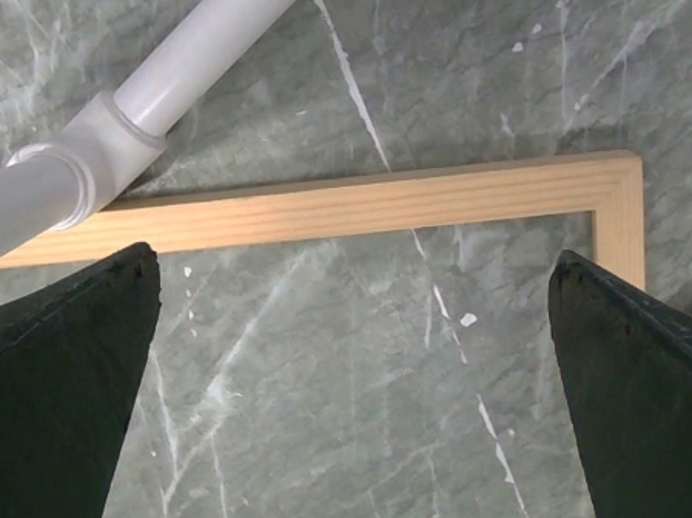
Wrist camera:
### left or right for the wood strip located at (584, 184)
right

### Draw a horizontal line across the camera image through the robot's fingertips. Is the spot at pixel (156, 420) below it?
yes

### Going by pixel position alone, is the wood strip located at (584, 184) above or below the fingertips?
above

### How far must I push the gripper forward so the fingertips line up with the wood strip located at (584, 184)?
about 8.8 cm

